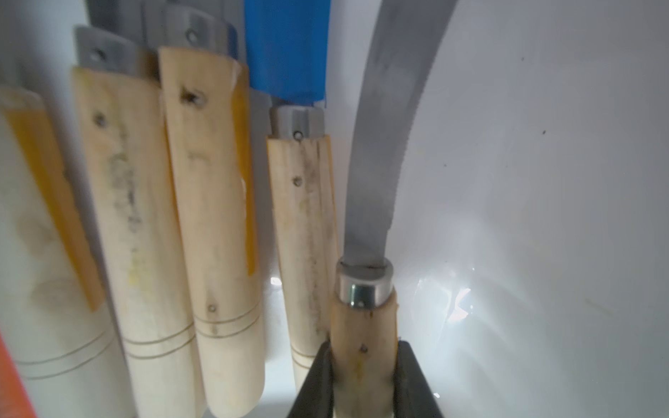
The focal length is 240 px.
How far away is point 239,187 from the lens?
0.291ft

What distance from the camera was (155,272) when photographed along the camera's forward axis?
0.089 metres

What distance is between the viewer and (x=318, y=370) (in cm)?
7.7

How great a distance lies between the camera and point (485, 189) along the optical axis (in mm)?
106

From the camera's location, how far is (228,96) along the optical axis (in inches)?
3.10

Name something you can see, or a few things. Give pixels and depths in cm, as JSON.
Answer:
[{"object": "grey-bladed sickle", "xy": [362, 328], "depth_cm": 6.6}, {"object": "blue blade", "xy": [286, 43], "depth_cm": 8.1}]

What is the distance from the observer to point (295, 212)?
3.60 inches

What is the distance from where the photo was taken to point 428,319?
0.439 feet

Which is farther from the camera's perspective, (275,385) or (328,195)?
(275,385)

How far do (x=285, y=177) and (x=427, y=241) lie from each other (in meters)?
0.074

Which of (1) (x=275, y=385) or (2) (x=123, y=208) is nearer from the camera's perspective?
(2) (x=123, y=208)

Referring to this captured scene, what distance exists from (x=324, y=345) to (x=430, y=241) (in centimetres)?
6.6

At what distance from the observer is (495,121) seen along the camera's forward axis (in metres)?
0.097

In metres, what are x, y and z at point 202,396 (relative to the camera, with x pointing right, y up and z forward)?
(-0.062, -0.082, 0.114)

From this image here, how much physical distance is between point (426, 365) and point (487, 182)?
0.111 metres

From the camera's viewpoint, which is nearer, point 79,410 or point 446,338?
point 79,410

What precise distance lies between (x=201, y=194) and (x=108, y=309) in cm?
6.7

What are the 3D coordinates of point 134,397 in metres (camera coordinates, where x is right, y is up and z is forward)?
(-0.092, -0.081, 0.113)
